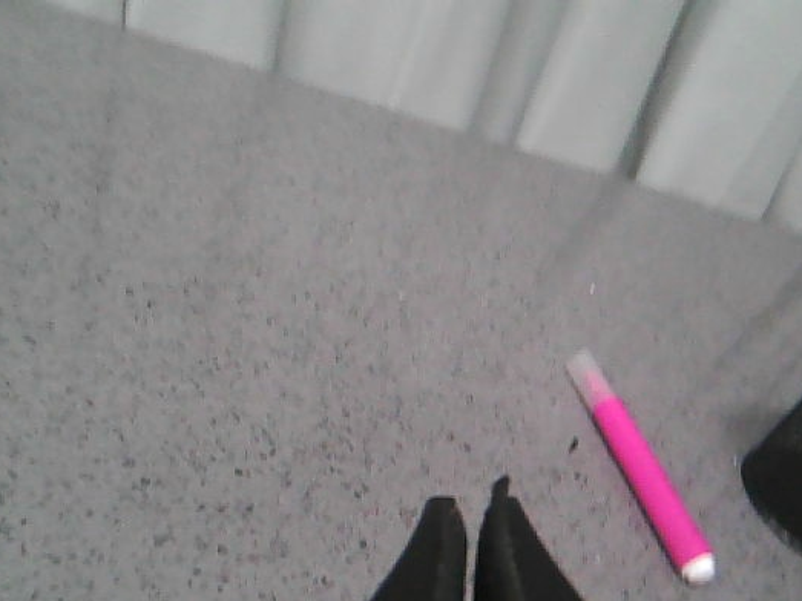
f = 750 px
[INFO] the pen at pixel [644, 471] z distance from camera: 34.0 cm.
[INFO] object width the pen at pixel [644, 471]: 1.7 cm.
